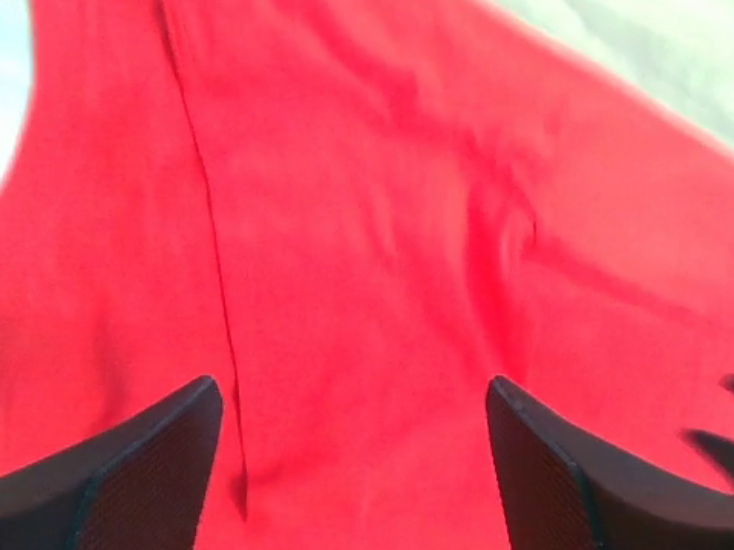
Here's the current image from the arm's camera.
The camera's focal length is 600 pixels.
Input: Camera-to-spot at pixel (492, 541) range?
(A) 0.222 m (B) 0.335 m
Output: (B) 0.335 m
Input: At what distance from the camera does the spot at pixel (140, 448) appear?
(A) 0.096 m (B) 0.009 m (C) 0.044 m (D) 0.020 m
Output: (A) 0.096 m
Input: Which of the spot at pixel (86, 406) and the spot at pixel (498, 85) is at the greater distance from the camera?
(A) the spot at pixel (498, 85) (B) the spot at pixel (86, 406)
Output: (A) the spot at pixel (498, 85)
